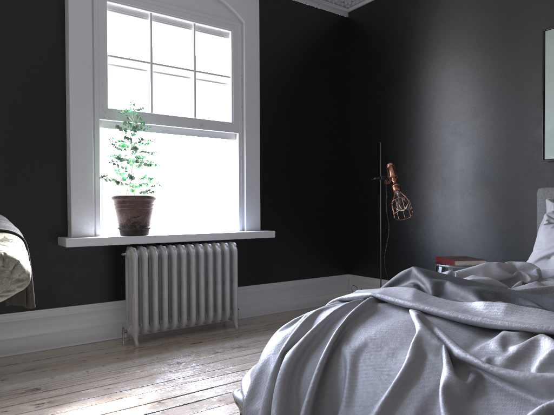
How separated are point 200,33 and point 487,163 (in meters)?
2.96

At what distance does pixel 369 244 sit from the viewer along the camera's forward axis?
561cm

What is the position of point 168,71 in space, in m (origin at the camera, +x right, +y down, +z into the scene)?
(-1.00, -1.35, 4.42)

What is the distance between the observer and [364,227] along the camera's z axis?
18.6 feet

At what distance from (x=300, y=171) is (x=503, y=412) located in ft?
13.6

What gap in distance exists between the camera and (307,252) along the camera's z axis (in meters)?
5.51

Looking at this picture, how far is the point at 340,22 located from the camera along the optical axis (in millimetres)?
5771

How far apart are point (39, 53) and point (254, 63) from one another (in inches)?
78.3

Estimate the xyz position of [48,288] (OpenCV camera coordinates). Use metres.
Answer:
(-1.86, 0.59, 3.92)

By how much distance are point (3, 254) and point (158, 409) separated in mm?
1199

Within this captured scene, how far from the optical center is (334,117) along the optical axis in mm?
5725

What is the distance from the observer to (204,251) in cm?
441

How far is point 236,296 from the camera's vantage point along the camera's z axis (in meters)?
4.51

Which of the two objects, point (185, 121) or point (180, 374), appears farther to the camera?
point (185, 121)

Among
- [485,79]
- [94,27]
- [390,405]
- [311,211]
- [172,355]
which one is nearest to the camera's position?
[390,405]

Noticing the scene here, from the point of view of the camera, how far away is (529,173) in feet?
13.4

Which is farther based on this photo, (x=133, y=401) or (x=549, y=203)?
(x=549, y=203)

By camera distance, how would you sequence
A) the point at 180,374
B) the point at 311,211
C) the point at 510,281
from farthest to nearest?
the point at 311,211
the point at 180,374
the point at 510,281

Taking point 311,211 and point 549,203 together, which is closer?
point 549,203

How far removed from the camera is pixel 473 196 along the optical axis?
14.9 ft

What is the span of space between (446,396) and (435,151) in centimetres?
368

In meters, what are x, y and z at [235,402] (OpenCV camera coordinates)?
(-0.22, 0.99, 2.57)

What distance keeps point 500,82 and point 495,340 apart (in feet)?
10.8
